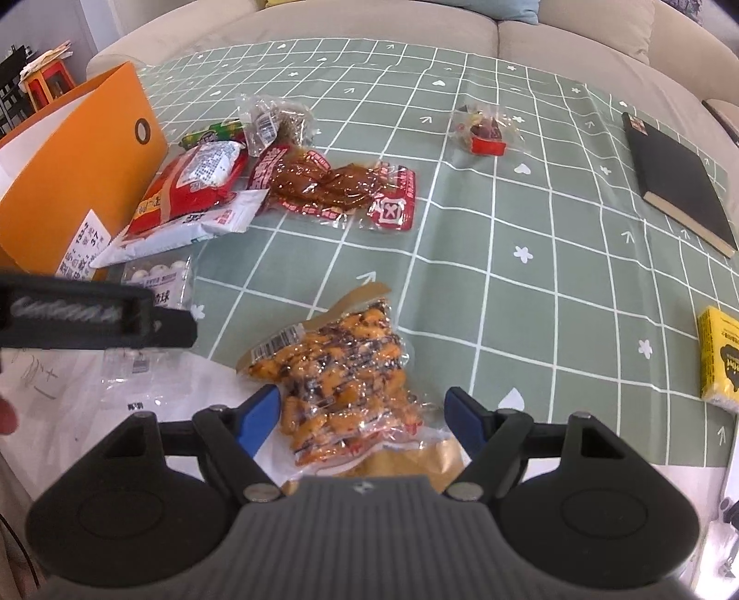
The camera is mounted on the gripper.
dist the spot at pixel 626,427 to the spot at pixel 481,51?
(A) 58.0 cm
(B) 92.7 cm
(A)
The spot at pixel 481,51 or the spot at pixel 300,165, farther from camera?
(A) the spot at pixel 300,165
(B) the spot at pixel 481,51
(B)
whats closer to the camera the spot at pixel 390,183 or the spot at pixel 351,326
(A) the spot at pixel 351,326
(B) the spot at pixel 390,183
(A)
